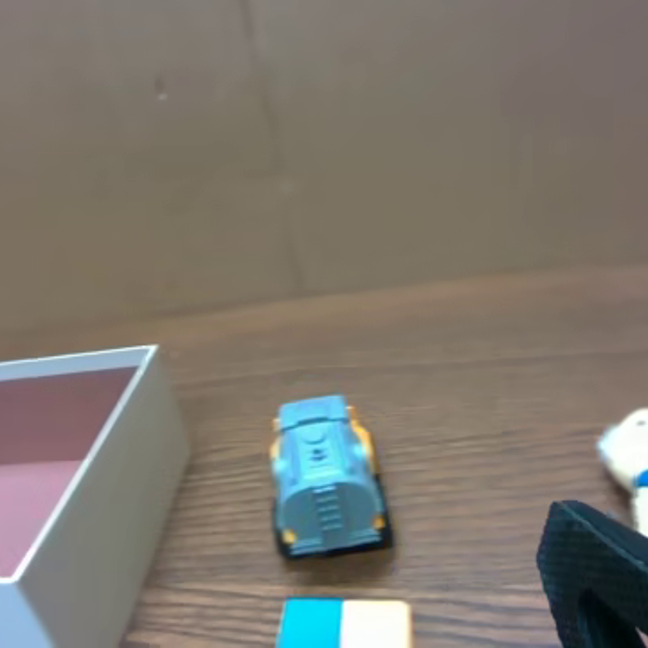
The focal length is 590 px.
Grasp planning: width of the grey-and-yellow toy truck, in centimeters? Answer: 5.2 cm
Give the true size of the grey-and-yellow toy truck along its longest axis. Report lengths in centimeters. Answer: 8.2 cm
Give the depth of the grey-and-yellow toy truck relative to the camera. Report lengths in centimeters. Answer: 28.6 cm
